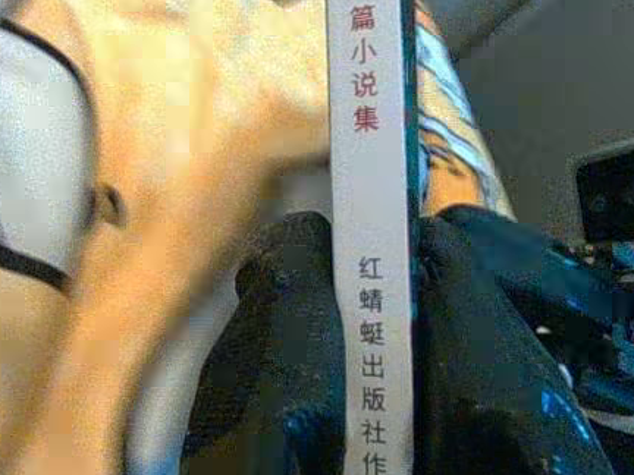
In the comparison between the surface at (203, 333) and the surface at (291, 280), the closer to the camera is the surface at (291, 280).
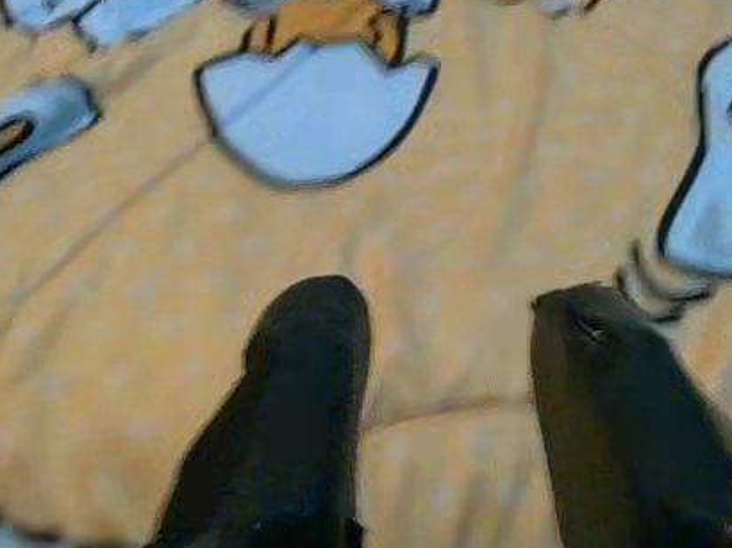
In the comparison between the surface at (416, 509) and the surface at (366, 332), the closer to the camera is the surface at (366, 332).
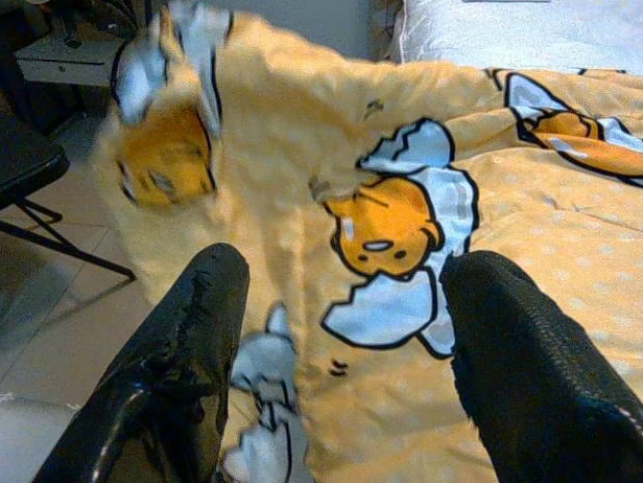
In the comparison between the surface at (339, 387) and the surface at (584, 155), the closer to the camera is the surface at (339, 387).
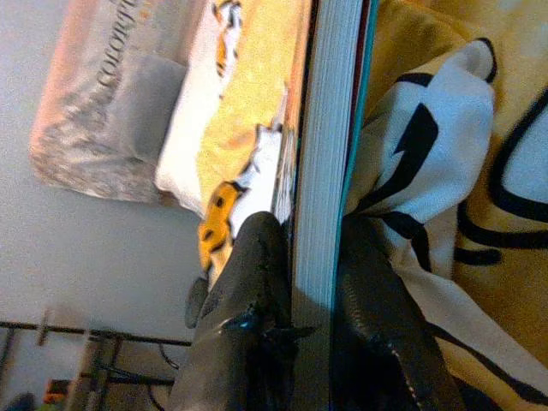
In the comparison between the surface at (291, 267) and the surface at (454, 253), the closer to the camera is the surface at (291, 267).
